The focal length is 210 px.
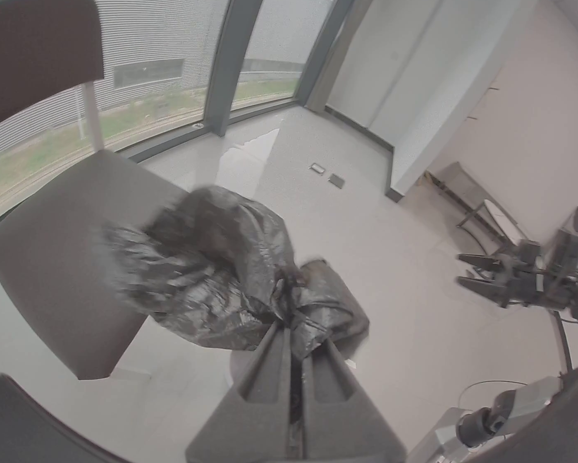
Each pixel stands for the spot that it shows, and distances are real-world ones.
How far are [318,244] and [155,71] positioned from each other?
1.185 metres

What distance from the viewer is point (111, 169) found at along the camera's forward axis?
373 mm

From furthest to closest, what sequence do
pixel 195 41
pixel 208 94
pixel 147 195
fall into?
pixel 208 94, pixel 195 41, pixel 147 195

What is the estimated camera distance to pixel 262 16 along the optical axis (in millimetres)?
972

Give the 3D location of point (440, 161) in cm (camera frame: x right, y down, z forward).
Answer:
(193.9, -83.7, 227.2)

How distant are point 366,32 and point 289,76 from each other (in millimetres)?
1110

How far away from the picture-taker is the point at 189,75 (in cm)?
93.5

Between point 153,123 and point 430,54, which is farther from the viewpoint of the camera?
point 430,54

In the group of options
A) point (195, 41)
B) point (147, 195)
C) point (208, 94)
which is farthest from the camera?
point (208, 94)

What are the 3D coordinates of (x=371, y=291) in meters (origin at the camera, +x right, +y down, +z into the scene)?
(0.414, 0.307, 1.029)

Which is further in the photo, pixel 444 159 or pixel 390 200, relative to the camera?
pixel 444 159

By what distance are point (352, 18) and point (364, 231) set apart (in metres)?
2.195

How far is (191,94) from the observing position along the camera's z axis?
104.7 cm

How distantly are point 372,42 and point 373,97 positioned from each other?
668 mm

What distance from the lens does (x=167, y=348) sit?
1.910 ft

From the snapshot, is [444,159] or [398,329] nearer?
[398,329]

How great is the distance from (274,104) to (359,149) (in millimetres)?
1014

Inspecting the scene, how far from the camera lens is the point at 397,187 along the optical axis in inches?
63.69

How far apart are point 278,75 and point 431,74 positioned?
175.5 centimetres

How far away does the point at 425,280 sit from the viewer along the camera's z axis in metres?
1.232

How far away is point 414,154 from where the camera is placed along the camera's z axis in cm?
149.8

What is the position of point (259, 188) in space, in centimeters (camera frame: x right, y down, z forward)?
(-16.7, -24.2, 117.8)

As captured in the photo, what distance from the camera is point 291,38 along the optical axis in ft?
4.584
